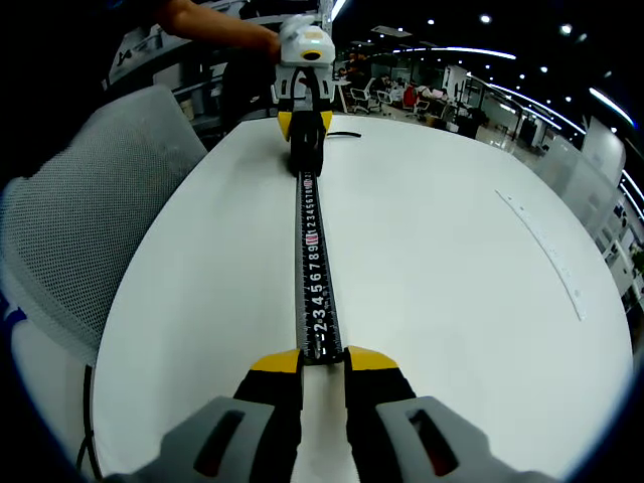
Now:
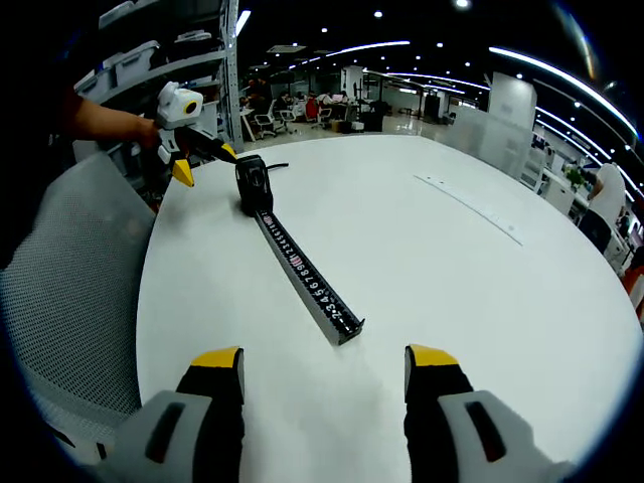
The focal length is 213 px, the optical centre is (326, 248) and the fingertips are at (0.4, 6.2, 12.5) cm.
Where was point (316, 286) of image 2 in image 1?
[317, 279]
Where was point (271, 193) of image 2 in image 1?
[322, 154]
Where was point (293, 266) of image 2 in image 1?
[305, 243]
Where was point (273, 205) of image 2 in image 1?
[322, 170]
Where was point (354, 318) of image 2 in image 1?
[338, 342]
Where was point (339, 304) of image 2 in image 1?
[331, 315]
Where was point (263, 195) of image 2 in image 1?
[312, 154]
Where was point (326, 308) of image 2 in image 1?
[313, 313]
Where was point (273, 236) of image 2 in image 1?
[302, 203]
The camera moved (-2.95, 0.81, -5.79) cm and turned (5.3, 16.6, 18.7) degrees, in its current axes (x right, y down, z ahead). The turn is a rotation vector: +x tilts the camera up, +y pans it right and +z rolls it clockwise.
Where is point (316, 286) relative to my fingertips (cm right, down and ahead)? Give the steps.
Same point in image 1: (317, 279)
Lens distortion: small
Without the rotation = (317, 279) rotated by (-5.3, -16.6, -18.7) degrees = (268, 313)
Shift in x = 268 - 316 = -48 px
Pixels from centre = 268 - 326 = -58 px
Depth = (focal length * move right - pixels from centre * move ahead) / shift = (213 * (-2.95) - (-58) * (-5.79)) / (-48) = (-628.35 - 335.82) / (-48) = -964.17 / (-48) = 20.1 cm
Right of the camera = (x - centre x) * depth / focal length = (316 - 326) * 20.1 / 213 = -0.9 cm
Down from the camera = (y - centre y) * depth / focal length = (286 - 248) * 20.1 / 213 = 3.6 cm
Offset = (right, down, depth) - fingertips = (-0.9, 3.6, 20.1) - (0.4, 6.2, 12.5) = (-1.3, -2.6, 7.6) cm
Between the fingers? no
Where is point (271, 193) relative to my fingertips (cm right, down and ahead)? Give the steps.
Same point in image 1: (322, 154)
Lens distortion: small
Without the rotation = (322, 154) rotated by (-5.3, -16.6, -18.7) degrees = (232, 188)
Shift in x = 232 - 271 = -39 px
Pixels from centre = 232 - 326 = -94 px
Depth = (focal length * move right - pixels from centre * move ahead) / shift = (213 * (-2.95) - (-94) * (-5.79)) / (-39) = (-628.35 - 544.26) / (-39) = -1172.61 / (-39) = 30.1 cm
Right of the camera: about -8.2 cm
Down from the camera: about -8.1 cm
Offset = (right, down, depth) - fingertips = (-8.2, -8.1, 30.1) - (0.4, 6.2, 12.5) = (-8.6, -14.3, 17.6) cm
Between the fingers? no
